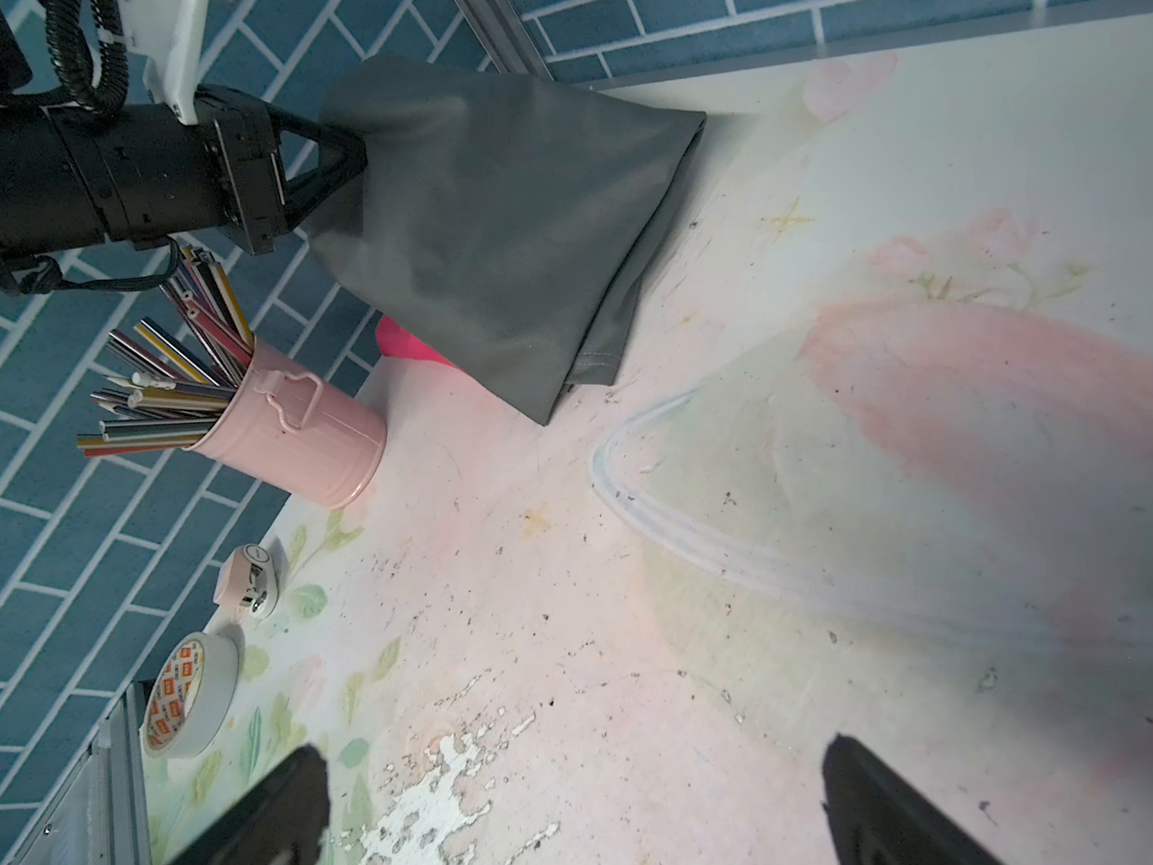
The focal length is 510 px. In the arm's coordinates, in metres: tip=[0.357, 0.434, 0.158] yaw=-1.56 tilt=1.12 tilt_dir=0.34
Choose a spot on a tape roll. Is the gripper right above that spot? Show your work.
Tape roll: at (189, 701)
Where the gripper would land: (767, 789)
Error right in the picture ≈ -0.429 m
Error up in the picture ≈ 0.065 m
Picture right, in the arm's axes = (cos(yaw), sin(yaw)) = (cos(-1.56), sin(-1.56)) = (0.011, -1.000)
Picture up, in the arm's axes = (-sin(yaw), cos(yaw)) = (1.000, 0.011)
Move = error right · picture right + error up · picture up = -0.429 · (0.011, -1.000) + 0.065 · (1.000, 0.011) = (0.060, 0.430) m
Goal = tip + move = (0.357, 0.434) + (0.060, 0.430) = (0.417, 0.864) m
Distance to move = √(0.060² + 0.430²) = 0.434 m
Lined up (within 0.02 m)? 0.434 ≥ 0.02, so no
